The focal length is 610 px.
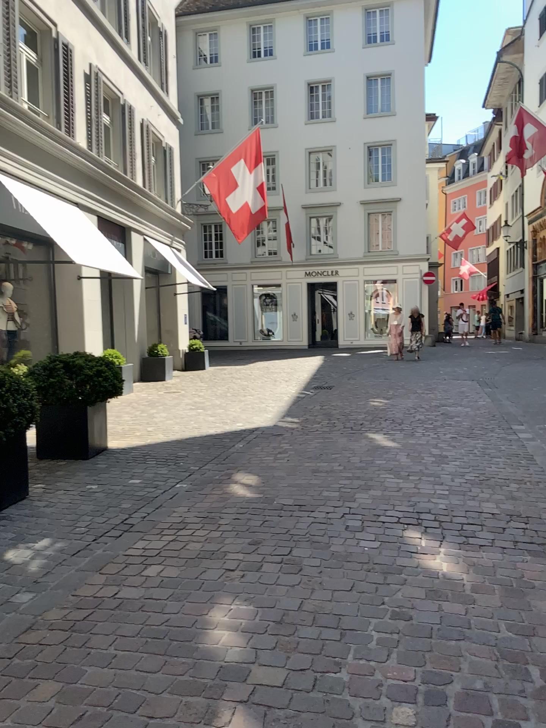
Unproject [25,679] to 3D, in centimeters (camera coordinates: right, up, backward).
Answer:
(-91, -116, -221)

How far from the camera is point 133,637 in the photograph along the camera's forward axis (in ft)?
8.03

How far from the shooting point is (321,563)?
3115mm

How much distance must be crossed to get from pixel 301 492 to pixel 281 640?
2.01m

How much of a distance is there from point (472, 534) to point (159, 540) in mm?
1815

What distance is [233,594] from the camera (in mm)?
2791

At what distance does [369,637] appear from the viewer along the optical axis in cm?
240

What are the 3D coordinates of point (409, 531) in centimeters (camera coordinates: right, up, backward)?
(79, -100, -355)

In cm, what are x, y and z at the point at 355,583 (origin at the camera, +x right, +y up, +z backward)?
(39, -105, -288)

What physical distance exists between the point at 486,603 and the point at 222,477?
257cm

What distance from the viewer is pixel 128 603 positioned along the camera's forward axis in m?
2.75

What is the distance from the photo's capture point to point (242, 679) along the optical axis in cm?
214

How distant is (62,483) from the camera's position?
4852 millimetres

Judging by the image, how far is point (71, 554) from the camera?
3.38m

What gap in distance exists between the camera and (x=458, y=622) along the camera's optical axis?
8.21 feet
